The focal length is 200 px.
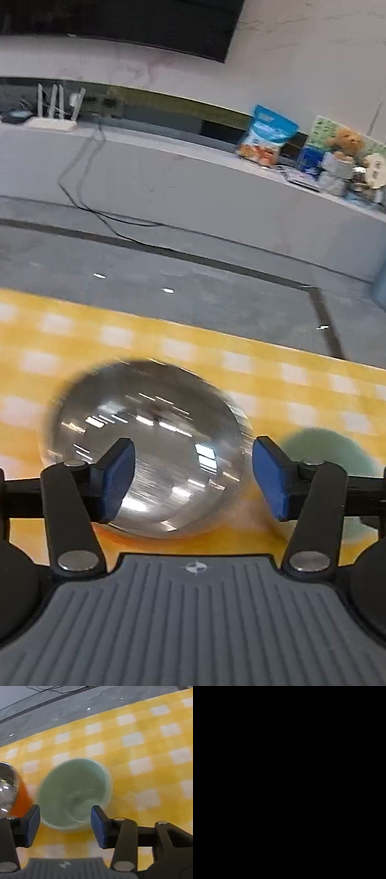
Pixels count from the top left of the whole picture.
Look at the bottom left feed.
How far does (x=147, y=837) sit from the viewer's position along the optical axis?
91 mm

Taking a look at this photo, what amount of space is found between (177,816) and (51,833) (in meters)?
0.167

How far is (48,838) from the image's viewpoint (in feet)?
0.862

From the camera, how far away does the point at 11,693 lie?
142.6 cm

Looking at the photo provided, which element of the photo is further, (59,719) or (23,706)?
(23,706)

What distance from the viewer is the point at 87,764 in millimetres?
250

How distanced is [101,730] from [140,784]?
0.139 meters

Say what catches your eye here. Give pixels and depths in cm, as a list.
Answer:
- orange outer wall (22,798): 25.0 cm
- pale green bowl (74,793): 27.6 cm

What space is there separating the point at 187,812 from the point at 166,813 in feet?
0.086

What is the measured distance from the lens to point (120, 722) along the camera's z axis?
35.0cm

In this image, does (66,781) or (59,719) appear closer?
(66,781)

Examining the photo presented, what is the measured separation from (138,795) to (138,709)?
0.181 meters

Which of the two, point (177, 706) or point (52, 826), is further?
point (177, 706)

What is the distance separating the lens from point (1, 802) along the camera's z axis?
0.277 metres

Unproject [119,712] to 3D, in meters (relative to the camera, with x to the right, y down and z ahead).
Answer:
(0.047, -0.134, 0.367)

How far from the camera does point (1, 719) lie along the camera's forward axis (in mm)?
1420

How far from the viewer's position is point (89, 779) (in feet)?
0.856

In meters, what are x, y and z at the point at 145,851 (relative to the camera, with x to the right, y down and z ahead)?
(0.059, 0.080, 0.217)
